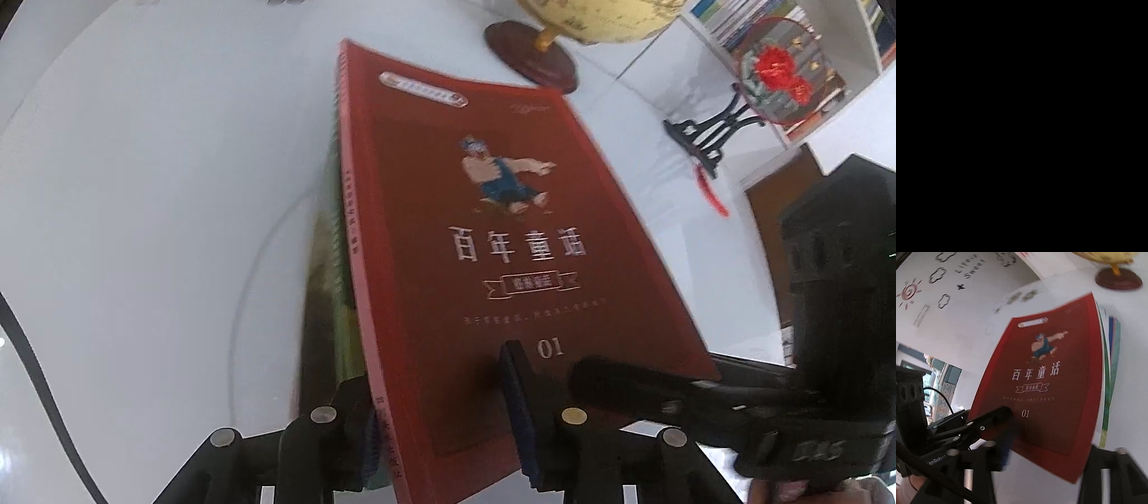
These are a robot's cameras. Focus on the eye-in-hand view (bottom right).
The camera sees the surface at <985, 299> at a depth of 1277 mm.
The camera is separated from the surface at <995, 322> by 484 mm.
Along the camera's viewing axis, the surface at <1035, 439> is 107 mm out.
